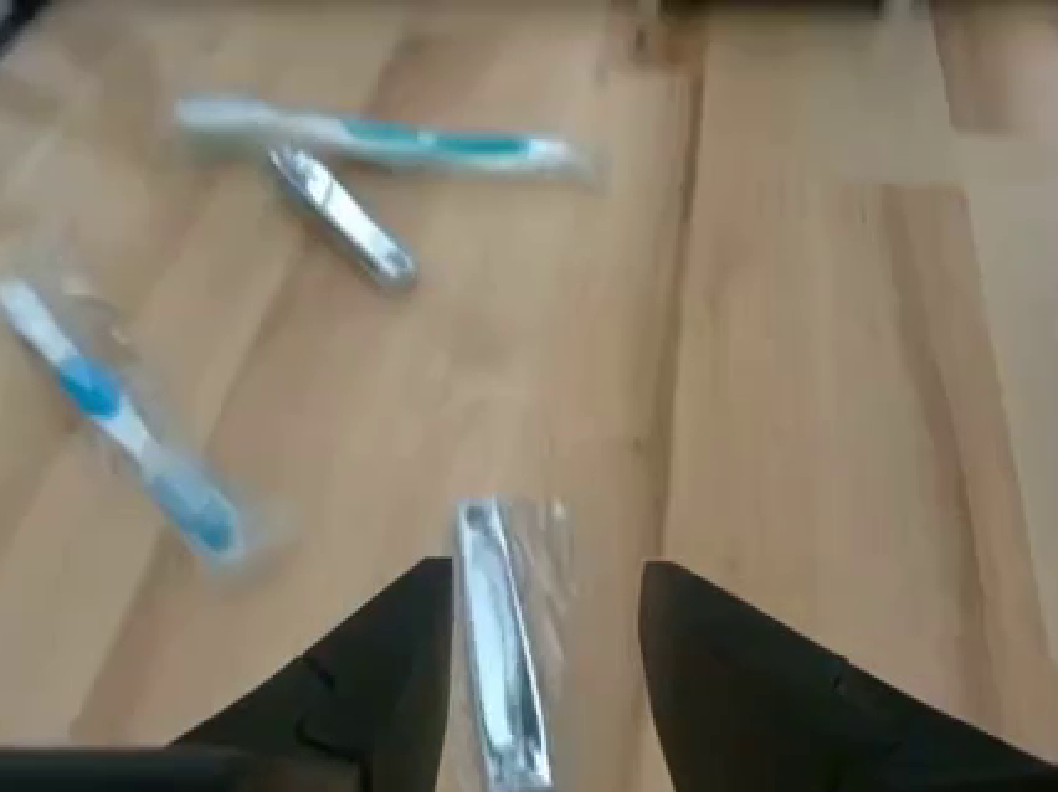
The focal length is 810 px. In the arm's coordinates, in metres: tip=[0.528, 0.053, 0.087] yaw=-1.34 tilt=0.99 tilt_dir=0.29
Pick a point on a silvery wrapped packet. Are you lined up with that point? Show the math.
Silvery wrapped packet: at (497, 659)
Going straight down, the gripper lands at: (566, 774)
Offset right in the picture ≈ -0.015 m
Offset up in the picture ≈ 0.024 m
Picture right, in the arm's axes = (cos(yaw), sin(yaw)) = (cos(-1.34), sin(-1.34)) = (0.229, -0.973)
Picture up, in the arm's axes = (-sin(yaw), cos(yaw)) = (0.973, 0.229)
Move = offset right × picture right + offset up × picture up = -0.015 × (0.229, -0.973) + 0.024 × (0.973, 0.229) = (0.020, 0.020) m
Target = tip + move = (0.528, 0.053) + (0.020, 0.020) = (0.548, 0.073) m
Distance to move = √(0.020² + 0.020²) = 0.028 m
Lined up (within 0.02 m)? 0.028 ≥ 0.02, so no
